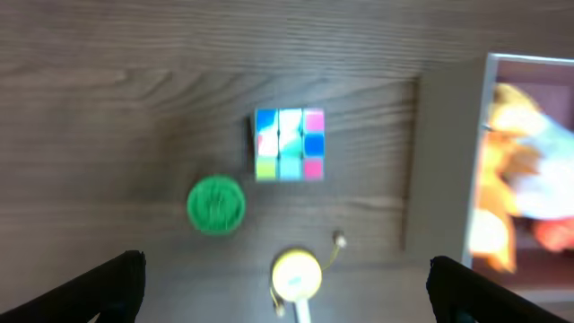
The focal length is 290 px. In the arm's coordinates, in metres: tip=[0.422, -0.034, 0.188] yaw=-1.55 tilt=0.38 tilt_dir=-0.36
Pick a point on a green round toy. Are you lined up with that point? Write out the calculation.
Green round toy: pixel (216, 198)
Where the gripper would land: (258, 175)
Error right in the image ≈ -0.038 m
Error up in the image ≈ -0.017 m
Image right, in the arm's axes = (cos(yaw), sin(yaw)) = (cos(-1.55), sin(-1.55)) = (0.021, -1.000)
Image up, in the arm's axes = (-sin(yaw), cos(yaw)) = (1.000, 0.021)
Move = error right × image right + error up × image up = -0.038 × (0.021, -1.000) + (-0.017) × (1.000, 0.021) = (-0.018, 0.038) m
Goal = tip + move = (0.422, -0.034) + (-0.018, 0.038) = (0.404, 0.004) m
Distance to move = √((-0.018)² + 0.038²) = 0.042 m
Lined up (within 0.02 m)? 0.042 ≥ 0.02, so no
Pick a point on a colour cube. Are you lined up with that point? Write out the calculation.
Colour cube: pixel (290, 128)
Where the gripper would land: (258, 175)
Error right in the image ≈ 0.022 m
Error up in the image ≈ 0.046 m
Image right, in the arm's axes = (cos(yaw), sin(yaw)) = (cos(-1.55), sin(-1.55)) = (0.021, -1.000)
Image up, in the arm's axes = (-sin(yaw), cos(yaw)) = (1.000, 0.021)
Move = error right × image right + error up × image up = 0.022 × (0.021, -1.000) + 0.046 × (1.000, 0.021) = (0.046, -0.021) m
Goal = tip + move = (0.422, -0.034) + (0.046, -0.021) = (0.468, -0.055) m
Distance to move = √(0.046² + (-0.021)²) = 0.051 m
Lined up (within 0.02 m)? 0.051 ≥ 0.02, so no
